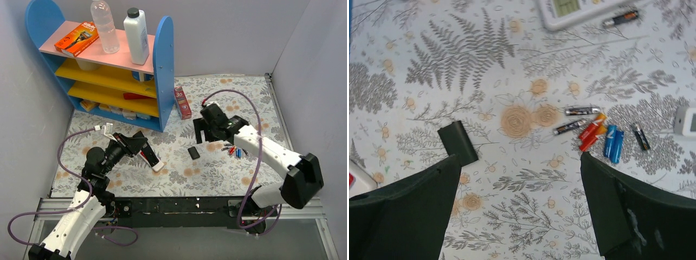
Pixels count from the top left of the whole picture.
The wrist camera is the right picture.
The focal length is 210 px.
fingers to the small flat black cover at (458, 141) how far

6.8in

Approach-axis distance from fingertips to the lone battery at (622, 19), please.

7.1in

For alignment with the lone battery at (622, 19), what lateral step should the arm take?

right 4.6in

